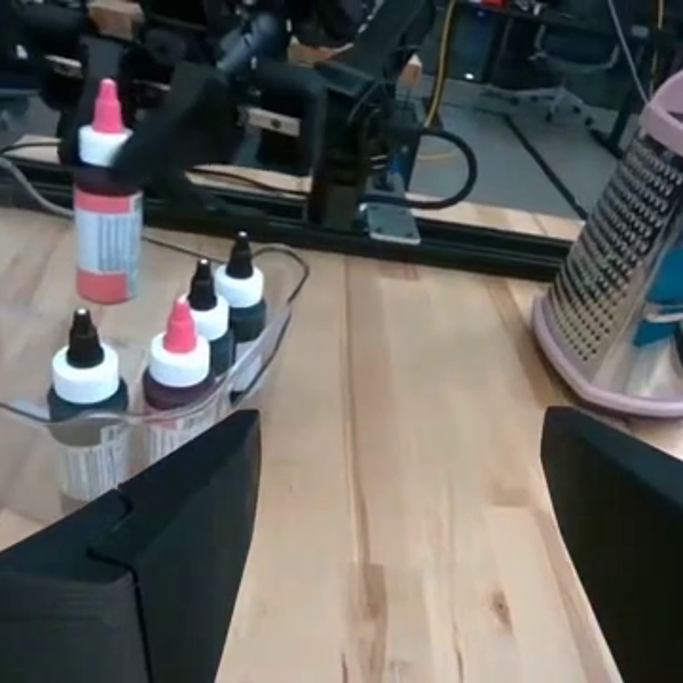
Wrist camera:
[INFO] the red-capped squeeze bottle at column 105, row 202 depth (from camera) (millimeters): 315
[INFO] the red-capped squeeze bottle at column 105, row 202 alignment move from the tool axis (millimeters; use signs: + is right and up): (-141, 10)
